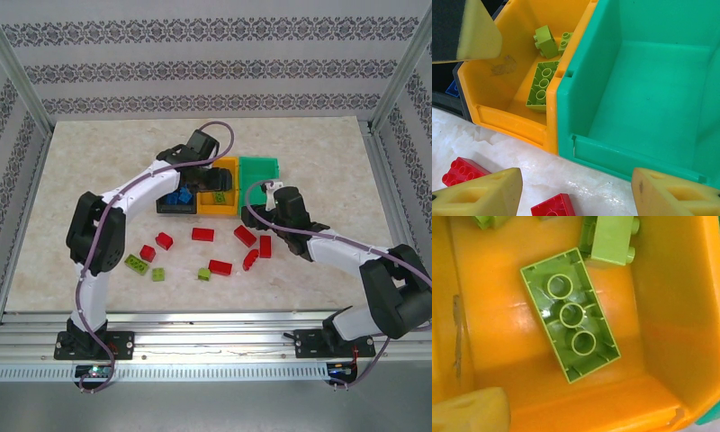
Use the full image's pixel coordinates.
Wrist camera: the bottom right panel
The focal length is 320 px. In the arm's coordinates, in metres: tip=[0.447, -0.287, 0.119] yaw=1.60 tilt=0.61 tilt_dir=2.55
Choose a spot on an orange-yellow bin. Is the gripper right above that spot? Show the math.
Orange-yellow bin: at (686, 294)
Spot straight below the gripper: (560, 359)
Offset right in the image ≈ 0.050 m
Offset up in the image ≈ 0.034 m
Image right, in the arm's axes = (cos(yaw), sin(yaw)) = (cos(1.60), sin(1.60)) = (-0.029, 1.000)
Image up, in the arm's axes = (-sin(yaw), cos(yaw)) = (-1.000, -0.029)
Move = offset right × image right + offset up × image up = 0.050 × (-0.029, 1.000) + 0.034 × (-1.000, -0.029) = (-0.035, 0.049) m
Target = tip + move = (0.447, -0.287) + (-0.035, 0.049) = (0.412, -0.238) m
Length of the move = √((-0.035)² + 0.049²) = 0.060 m
Lined up (within 0.02 m)? 0.060 ≥ 0.02, so no
